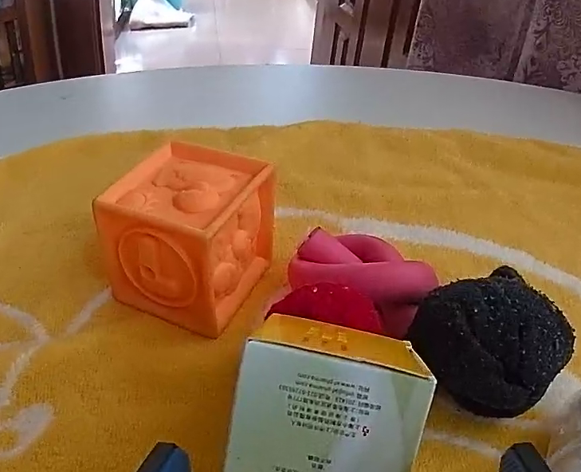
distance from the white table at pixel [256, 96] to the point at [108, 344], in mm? Best guess: 254 millimeters.
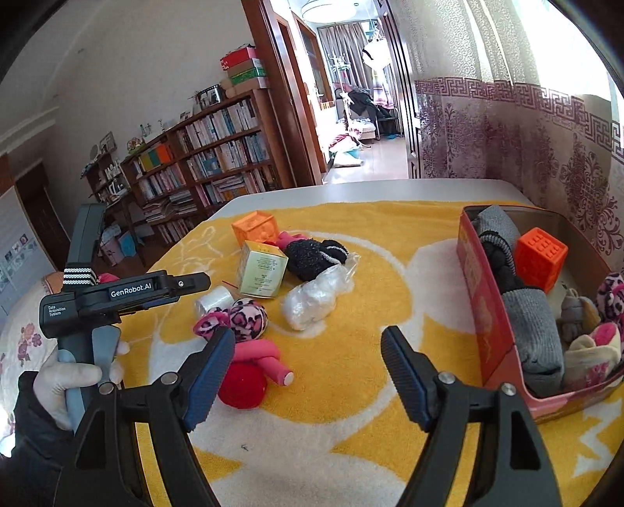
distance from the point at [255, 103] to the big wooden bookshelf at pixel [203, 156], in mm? Best guess: 623 millimeters.
